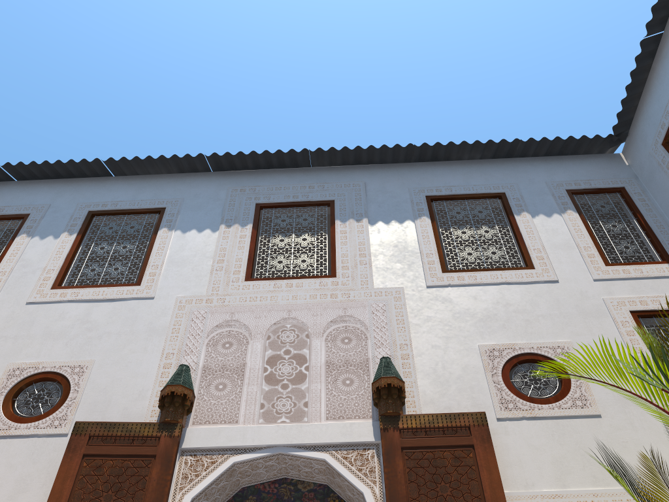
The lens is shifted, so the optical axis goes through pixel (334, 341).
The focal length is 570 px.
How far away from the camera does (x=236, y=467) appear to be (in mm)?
3061

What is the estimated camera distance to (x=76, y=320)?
3834 millimetres

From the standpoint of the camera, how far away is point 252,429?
3144 mm

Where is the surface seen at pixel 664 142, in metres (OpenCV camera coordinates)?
(2.49, -1.50, 4.32)

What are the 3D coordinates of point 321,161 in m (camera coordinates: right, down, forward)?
(-0.11, -1.61, 5.12)

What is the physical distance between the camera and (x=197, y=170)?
5.19 meters

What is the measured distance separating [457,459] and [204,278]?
220cm

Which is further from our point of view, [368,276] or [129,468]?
[368,276]

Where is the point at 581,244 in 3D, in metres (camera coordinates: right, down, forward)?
(1.79, -0.70, 4.14)

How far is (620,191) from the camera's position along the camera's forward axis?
15.1ft

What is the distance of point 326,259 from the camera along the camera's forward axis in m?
5.81

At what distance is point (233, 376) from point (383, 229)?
1.73m

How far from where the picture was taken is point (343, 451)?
304 cm

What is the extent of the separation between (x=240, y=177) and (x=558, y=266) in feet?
8.98

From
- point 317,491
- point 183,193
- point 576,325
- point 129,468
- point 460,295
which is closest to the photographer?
point 129,468

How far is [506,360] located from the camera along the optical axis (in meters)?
3.42

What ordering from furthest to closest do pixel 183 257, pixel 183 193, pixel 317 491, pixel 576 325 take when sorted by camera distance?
pixel 183 193
pixel 183 257
pixel 576 325
pixel 317 491

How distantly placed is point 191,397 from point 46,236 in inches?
87.5

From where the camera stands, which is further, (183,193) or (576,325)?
(183,193)

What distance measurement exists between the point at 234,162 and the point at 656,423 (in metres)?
3.83

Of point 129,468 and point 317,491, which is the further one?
point 317,491

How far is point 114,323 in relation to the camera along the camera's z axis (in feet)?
12.5

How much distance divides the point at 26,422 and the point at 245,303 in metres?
1.49
